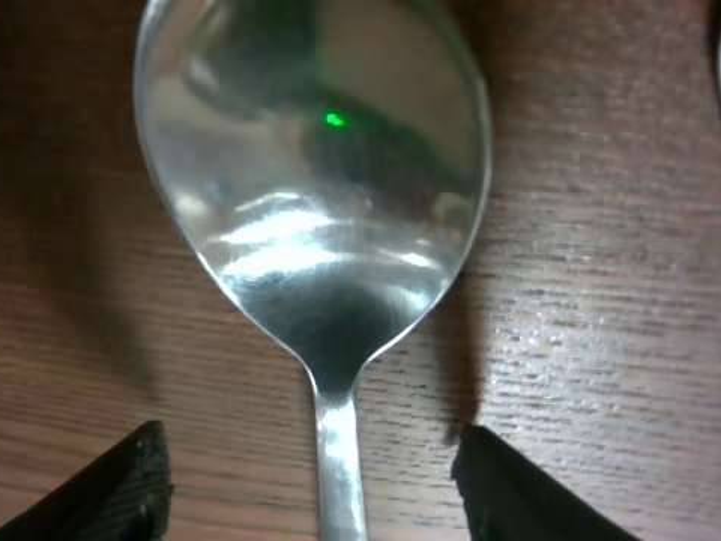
The utensil @ (x=313, y=111) is at a depth of seven centimetres.
The gripper is lined up with the utensil @ (x=313, y=111) once it moves zero centimetres to the right and six centimetres up.
The slim metal handle is located two centimetres from the end effector's fingertips.
